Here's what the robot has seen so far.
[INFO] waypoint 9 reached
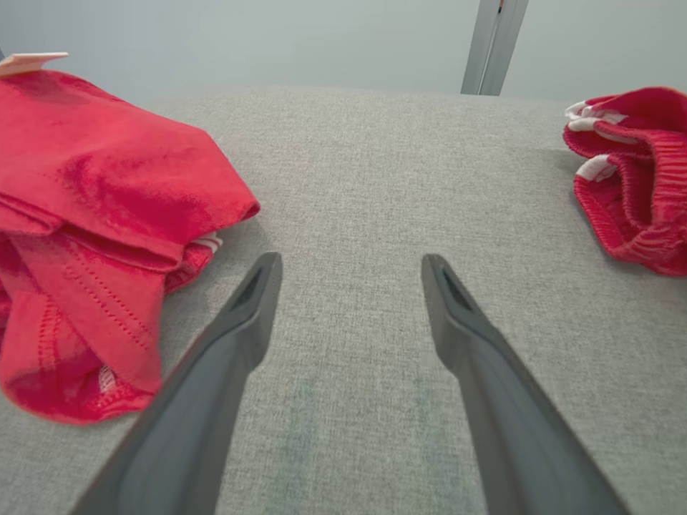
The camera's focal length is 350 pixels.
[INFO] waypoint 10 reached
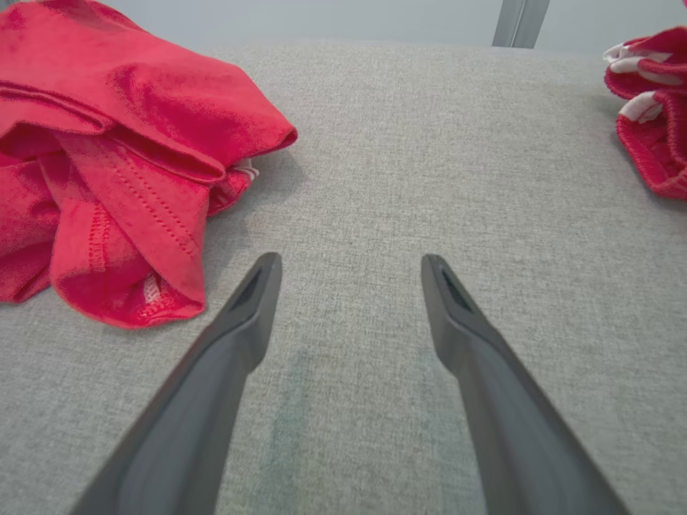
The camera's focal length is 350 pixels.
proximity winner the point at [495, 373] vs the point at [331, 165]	The point at [495, 373].
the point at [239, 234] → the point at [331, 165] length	6.8 centimetres.
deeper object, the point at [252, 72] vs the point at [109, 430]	The point at [252, 72].
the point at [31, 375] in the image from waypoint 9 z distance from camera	12.2 centimetres.
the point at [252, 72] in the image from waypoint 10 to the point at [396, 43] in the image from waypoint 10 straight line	14.6 centimetres.
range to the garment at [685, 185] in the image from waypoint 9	15.0 centimetres.
